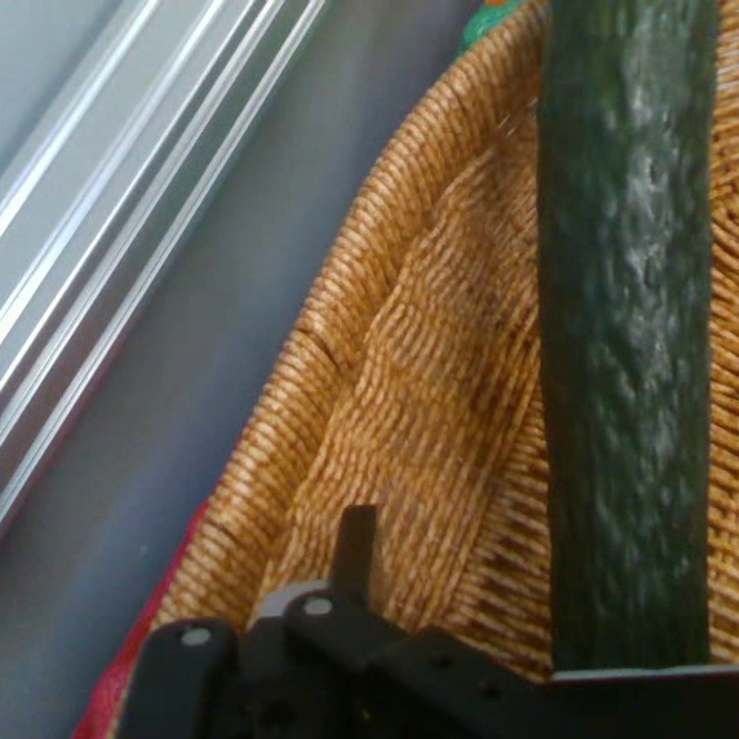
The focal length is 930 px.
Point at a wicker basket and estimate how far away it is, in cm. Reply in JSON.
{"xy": [399, 404], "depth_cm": 23.5}
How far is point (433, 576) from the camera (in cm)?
24.0
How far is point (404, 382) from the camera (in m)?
0.24
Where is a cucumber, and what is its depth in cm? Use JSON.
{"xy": [628, 83], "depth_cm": 18.5}
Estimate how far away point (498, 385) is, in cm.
25.2
